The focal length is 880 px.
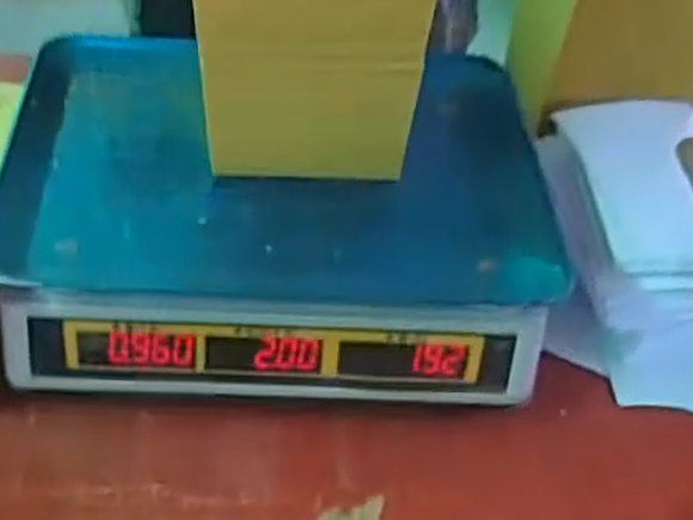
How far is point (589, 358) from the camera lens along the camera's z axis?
611 millimetres

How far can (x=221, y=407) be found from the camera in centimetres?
54.4

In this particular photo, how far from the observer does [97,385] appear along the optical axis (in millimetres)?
515

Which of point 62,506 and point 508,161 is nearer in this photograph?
point 62,506

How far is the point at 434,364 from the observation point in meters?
0.522

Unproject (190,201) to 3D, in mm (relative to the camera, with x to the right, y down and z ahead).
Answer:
(-94, -35, 524)

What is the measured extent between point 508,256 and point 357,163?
4.08 inches

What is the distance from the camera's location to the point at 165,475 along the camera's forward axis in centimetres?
50.5

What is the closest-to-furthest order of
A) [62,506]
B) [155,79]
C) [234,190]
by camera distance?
[62,506], [234,190], [155,79]

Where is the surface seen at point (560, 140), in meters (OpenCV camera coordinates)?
(0.154, -0.086, 0.659)

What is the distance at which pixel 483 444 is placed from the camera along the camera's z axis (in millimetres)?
540

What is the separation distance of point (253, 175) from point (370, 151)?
73 millimetres

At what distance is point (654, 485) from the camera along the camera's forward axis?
533 mm

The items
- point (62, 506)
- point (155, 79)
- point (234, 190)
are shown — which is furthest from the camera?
point (155, 79)

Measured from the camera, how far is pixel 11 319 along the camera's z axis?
1.600ft

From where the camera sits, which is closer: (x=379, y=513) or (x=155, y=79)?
(x=379, y=513)

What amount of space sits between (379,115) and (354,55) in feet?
0.159

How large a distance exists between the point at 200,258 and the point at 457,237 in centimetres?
15.1

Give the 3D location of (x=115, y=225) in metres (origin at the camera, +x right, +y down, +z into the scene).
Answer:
(-0.135, -0.020, 0.507)

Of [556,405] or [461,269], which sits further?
[556,405]

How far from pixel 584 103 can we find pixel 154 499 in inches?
16.56

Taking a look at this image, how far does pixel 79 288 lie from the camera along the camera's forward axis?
1.580 feet

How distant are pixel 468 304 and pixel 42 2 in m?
2.053
